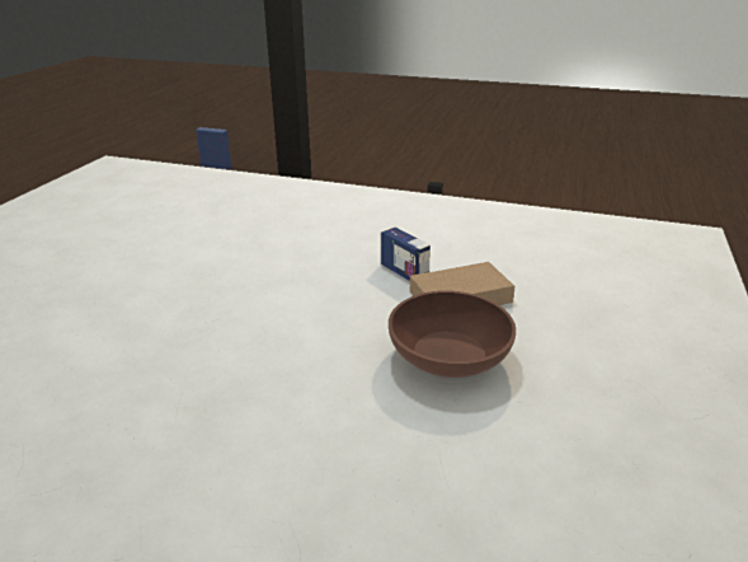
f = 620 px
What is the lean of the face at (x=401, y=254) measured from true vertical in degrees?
About 0 deg.
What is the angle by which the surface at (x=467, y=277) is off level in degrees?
About 0 deg.
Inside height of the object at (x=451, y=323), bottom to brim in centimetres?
About 3.7 centimeters.
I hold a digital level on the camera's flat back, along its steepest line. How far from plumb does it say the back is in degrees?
About 31 deg.
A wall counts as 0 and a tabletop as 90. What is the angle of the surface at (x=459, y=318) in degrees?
About 45 deg.
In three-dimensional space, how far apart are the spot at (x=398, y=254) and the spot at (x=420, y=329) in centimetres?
About 14.6 centimeters.
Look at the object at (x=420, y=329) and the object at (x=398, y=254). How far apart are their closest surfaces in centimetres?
About 8.7 centimeters.
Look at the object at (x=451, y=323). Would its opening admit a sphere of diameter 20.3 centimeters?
No.
